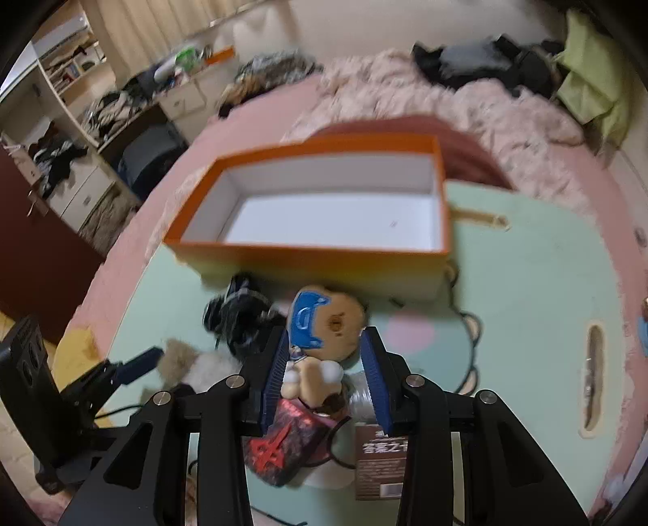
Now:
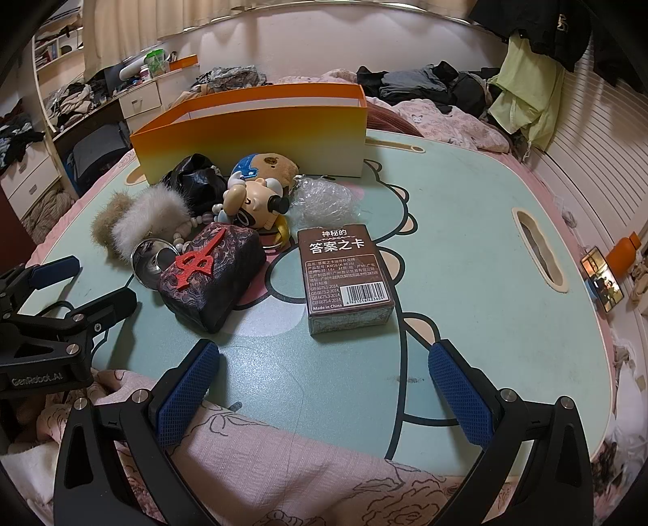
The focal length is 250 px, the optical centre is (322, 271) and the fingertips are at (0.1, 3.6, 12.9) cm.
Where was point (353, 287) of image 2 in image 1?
[391, 485]
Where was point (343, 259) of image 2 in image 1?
[389, 461]
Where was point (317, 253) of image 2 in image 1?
[369, 453]
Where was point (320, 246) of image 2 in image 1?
[372, 446]
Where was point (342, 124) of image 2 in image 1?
[417, 264]
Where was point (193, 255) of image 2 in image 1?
[266, 444]
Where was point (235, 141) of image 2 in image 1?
[290, 264]
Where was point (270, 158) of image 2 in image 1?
[334, 315]
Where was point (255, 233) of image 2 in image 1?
[317, 424]
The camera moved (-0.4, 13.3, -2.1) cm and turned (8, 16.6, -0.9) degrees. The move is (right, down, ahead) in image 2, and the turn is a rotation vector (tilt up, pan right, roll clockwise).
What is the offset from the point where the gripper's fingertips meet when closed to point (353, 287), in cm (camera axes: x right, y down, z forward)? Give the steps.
Same point in image 1: (391, 485)
Lens distortion: too large to triangulate
Depth ≈ 11.3 cm
Right of the camera = (x − centre x) × depth ÷ focal length = (353 − 322) × 11.3 ÷ 250 = 1.4 cm
Down from the camera = (y − centre y) × depth ÷ focal length = (287 − 271) × 11.3 ÷ 250 = 0.7 cm
From the fingertips = (right, down, depth) − fingertips = (1.4, 0.7, 11.3) − (0.1, 3.6, 12.9) = (1.3, -2.9, -1.6) cm
Between the fingers? no
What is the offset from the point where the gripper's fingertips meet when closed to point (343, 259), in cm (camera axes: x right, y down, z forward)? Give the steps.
Same point in image 1: (389, 461)
Lens distortion: too large to triangulate
Depth ≈ 12.3 cm
Right of the camera = (x − centre x) × depth ÷ focal length = (343 − 322) × 12.3 ÷ 250 = 1.0 cm
Down from the camera = (y − centre y) × depth ÷ focal length = (259 − 271) × 12.3 ÷ 250 = -0.6 cm
From the fingertips = (right, down, depth) − fingertips = (1.0, -0.6, 12.3) − (0.1, 3.6, 12.9) = (0.9, -4.2, -0.6) cm
Between the fingers? no
